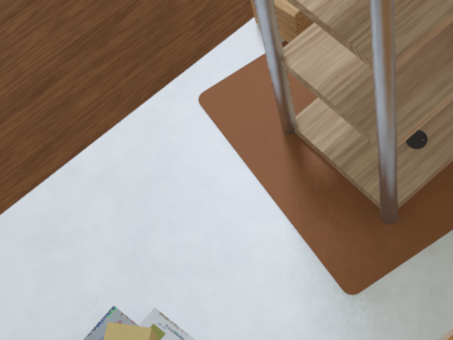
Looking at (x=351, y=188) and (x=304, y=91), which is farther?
(x=304, y=91)

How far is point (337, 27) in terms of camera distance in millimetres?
928

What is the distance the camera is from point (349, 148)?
1206mm

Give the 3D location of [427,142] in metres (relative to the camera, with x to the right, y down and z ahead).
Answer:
(0.249, -0.035, 1.192)

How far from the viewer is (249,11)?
1.763 m

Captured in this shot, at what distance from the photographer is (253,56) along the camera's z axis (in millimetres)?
1318

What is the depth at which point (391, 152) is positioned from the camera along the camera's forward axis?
1.011 meters

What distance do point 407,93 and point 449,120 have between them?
0.553ft

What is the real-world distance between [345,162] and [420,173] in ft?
0.305

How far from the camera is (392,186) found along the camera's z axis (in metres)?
1.078

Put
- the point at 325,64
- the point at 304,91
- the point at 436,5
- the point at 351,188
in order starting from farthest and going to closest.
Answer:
the point at 304,91 → the point at 351,188 → the point at 325,64 → the point at 436,5

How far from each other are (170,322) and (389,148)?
33.3 centimetres

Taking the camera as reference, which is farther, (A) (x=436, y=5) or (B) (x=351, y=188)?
(B) (x=351, y=188)

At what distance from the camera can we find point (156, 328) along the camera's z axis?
1.123 meters

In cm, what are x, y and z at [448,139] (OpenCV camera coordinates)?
(27.5, -3.8, 119.0)

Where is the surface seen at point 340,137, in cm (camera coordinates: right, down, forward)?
(14.4, -4.1, 121.5)

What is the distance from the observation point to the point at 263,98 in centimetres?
127.9

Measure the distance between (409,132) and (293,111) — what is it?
0.209 meters

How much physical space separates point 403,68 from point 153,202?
368mm

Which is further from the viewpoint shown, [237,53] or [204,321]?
[237,53]

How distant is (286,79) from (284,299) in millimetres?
262

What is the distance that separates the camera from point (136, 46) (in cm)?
161.3

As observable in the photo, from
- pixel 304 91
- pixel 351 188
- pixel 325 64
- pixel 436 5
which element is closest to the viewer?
pixel 436 5
